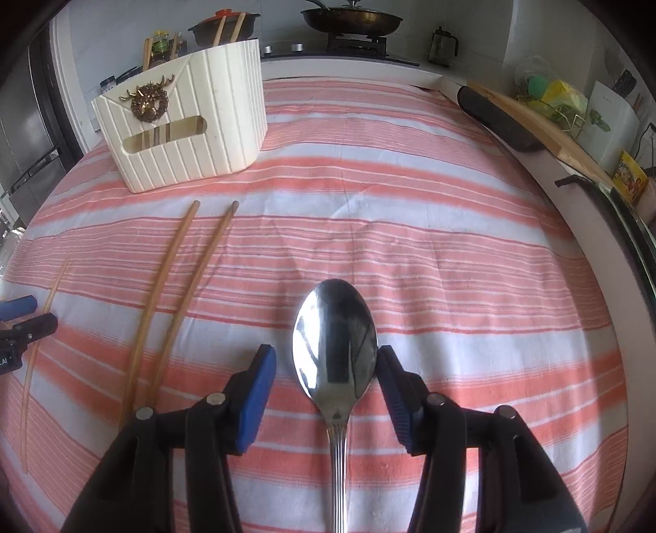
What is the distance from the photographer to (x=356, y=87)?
398 millimetres

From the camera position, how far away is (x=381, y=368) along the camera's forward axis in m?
0.109

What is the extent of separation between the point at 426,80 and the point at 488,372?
64.8 cm

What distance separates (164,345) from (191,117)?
0.178 metres

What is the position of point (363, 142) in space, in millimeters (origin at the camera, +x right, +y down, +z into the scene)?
(42, -151, 237)

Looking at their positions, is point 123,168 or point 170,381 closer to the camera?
point 170,381

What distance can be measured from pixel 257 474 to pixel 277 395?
43mm

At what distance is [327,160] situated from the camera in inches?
8.49

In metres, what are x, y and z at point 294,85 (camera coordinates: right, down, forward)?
(-0.062, -0.416, 0.406)

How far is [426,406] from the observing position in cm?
7.4

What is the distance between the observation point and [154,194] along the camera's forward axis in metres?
0.201

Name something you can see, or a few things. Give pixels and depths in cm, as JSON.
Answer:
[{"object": "spoon", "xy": [334, 340], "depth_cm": 11.6}, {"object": "cream holder", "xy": [185, 135], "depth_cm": 16.7}]

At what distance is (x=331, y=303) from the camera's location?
12.2 centimetres

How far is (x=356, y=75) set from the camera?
0.438 meters

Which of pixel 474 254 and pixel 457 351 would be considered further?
pixel 474 254

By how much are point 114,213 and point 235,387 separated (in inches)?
9.65

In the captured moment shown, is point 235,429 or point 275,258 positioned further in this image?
point 275,258

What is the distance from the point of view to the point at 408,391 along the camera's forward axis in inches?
3.25
